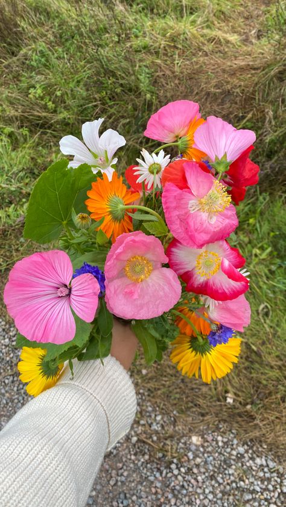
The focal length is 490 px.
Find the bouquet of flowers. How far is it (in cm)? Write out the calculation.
Position in the image: (136, 249)
Edge pixels: (32, 394), (225, 121)
Size in the image = √((225 − 32)² + (394 − 121)²) = 334 px
True size ≈ 28.4 cm
Distance = focal length × true size / size in the image = 490 × 28.4 / 334 = 41.7 cm
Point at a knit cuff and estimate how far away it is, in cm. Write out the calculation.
Position in the image: (106, 392)
Edge pixels: (84, 360), (130, 426)
Size in the image = √((130 − 84)² + (426 − 360)²) = 80 px
True size ≈ 9.6 cm
Distance = focal length × true size / size in the image = 490 × 9.6 / 80 = 58.8 cm
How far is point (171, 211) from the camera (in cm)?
37.1
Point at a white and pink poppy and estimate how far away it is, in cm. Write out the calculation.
Position in the image: (198, 208)
Edge pixels: (183, 164), (214, 241)
Size in the image = √((214 − 183)² + (241 − 164)²) = 83 px
True size ≈ 6.3 cm
Distance = focal length × true size / size in the image = 490 × 6.3 / 83 = 37.2 cm
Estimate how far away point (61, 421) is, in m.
0.52
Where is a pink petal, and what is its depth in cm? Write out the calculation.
Position in the image: (143, 295)
Edge pixels: (106, 303), (180, 287)
Size in the image = √((180 − 106)² + (303 − 287)²) = 76 px
True size ≈ 6.1 cm
Distance = focal length × true size / size in the image = 490 × 6.1 / 76 = 39.3 cm
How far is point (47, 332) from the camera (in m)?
0.39
